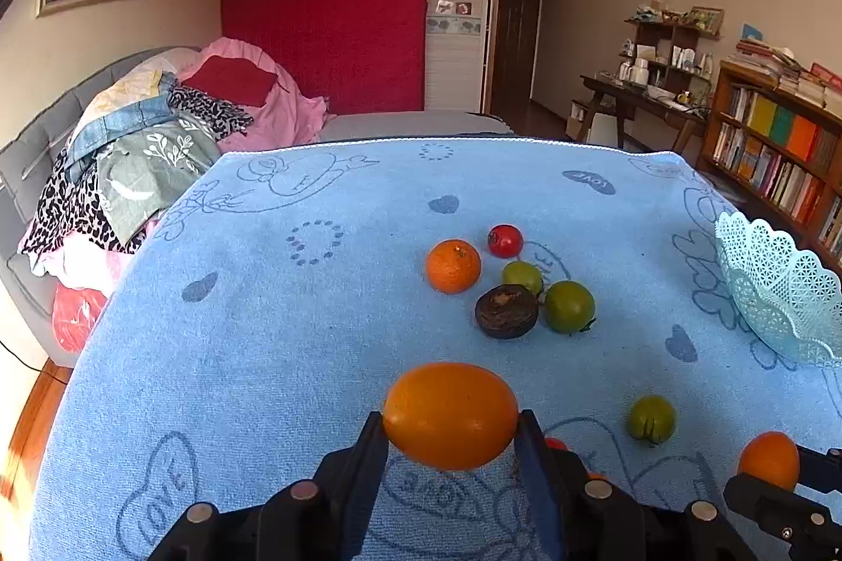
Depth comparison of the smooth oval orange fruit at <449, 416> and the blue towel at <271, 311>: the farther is the blue towel.
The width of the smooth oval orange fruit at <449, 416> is 0.042 metres.
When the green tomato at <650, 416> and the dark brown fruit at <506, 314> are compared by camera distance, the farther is the dark brown fruit.
